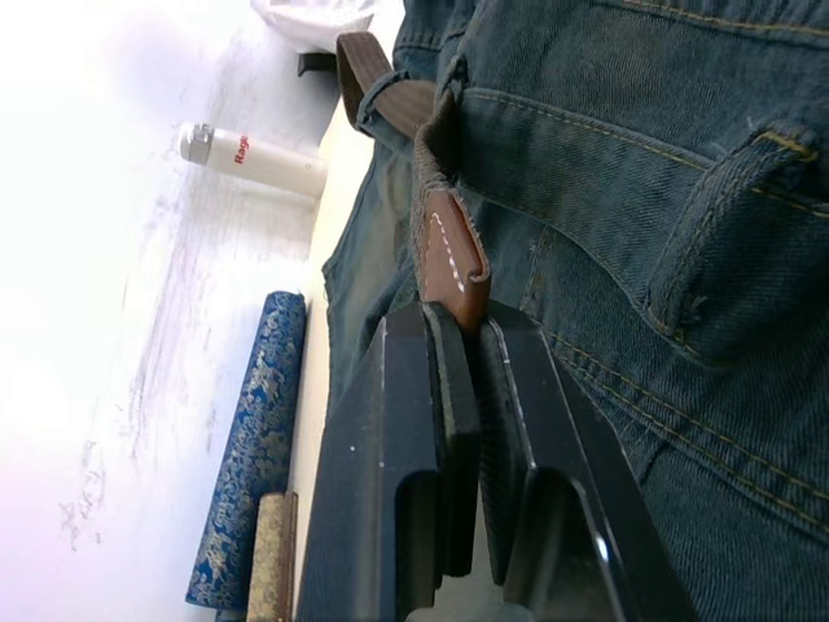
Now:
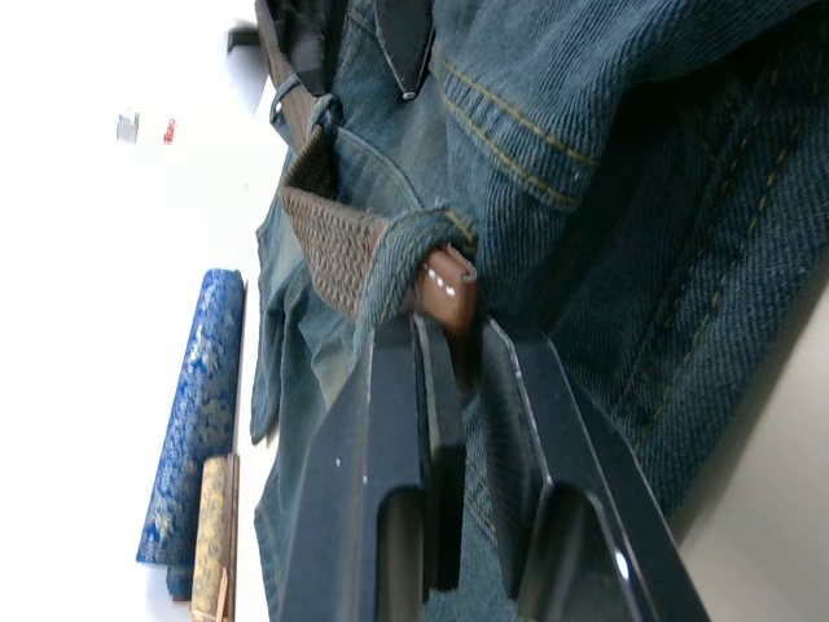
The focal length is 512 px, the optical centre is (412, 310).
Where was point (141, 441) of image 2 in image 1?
[196, 470]
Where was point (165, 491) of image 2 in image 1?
[219, 528]
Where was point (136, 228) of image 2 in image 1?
[201, 249]
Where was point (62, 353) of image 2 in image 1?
[123, 374]
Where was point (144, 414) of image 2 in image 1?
[200, 442]
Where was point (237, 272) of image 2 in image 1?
[301, 296]
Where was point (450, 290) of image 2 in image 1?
moved
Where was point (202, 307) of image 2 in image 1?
[264, 333]
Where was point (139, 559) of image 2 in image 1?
[189, 599]
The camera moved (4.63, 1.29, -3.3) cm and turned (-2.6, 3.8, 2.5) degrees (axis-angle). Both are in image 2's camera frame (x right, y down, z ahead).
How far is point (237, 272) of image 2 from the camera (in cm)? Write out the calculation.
In image 1: (301, 296)
Lens distortion: small
Corrected for the turn = (301, 296) rotated by (2.6, -3.8, -2.5) degrees = (264, 278)
Disparity in x = 264 - 237 = 27 px
Pixels from centre = 264 - 412 = -148 px
Depth = (focal length · move right - pixels from centre · move ahead) / disparity = (512 · 4.63 - (-148) · (-3.3)) / 27 = (2370.56 - 488.4) / 27 = 1882.16 / 27 = 69.7 cm
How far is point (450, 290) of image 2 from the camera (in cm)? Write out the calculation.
In image 1: it moved, so can't triangulate
Estimated depth ≈ 9.1 cm
